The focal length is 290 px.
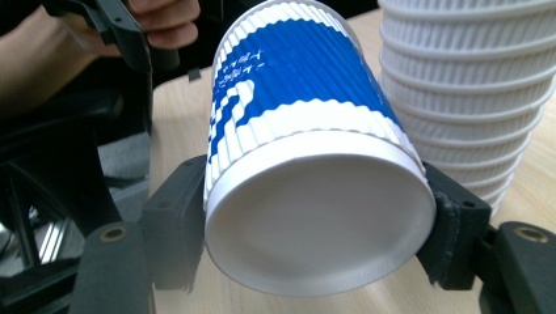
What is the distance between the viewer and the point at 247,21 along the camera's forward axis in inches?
3.66

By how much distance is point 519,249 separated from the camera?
0.057 m

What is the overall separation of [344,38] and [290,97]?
0.036 metres

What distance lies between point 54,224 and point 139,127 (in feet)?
1.861

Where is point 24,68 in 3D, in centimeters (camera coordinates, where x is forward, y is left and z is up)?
(29.5, 26.4, 9.2)

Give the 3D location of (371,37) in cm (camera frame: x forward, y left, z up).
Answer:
(43.6, -14.5, 18.4)

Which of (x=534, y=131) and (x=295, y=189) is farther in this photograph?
(x=534, y=131)

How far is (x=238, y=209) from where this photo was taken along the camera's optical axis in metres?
0.063

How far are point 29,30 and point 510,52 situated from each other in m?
0.383

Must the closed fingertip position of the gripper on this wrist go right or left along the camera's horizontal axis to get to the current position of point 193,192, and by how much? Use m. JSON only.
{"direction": "left", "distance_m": 0.029}

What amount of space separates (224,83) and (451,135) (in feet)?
0.367

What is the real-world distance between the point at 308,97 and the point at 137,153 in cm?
170.3

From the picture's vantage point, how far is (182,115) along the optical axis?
37.7 centimetres

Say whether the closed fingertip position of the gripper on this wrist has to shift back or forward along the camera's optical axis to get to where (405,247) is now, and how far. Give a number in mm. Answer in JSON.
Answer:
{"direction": "back", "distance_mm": 36}

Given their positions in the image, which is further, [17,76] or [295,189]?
[17,76]

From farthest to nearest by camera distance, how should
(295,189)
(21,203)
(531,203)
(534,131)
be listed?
(21,203), (534,131), (531,203), (295,189)

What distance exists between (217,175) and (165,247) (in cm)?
2.0

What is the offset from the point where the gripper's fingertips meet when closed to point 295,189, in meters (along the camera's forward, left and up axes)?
(-0.051, 0.005, 0.000)

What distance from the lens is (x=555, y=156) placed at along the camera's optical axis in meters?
0.208

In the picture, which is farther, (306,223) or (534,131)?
(534,131)

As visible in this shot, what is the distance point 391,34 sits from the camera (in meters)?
0.131

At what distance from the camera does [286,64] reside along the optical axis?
72mm

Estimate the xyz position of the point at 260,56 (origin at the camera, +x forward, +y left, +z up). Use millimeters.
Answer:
(77, 5, 27)

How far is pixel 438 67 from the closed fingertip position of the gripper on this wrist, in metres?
0.073

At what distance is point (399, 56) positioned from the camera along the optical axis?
0.430 ft

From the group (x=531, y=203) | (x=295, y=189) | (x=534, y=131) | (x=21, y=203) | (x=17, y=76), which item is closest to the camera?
(x=295, y=189)

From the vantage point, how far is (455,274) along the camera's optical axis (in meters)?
0.071
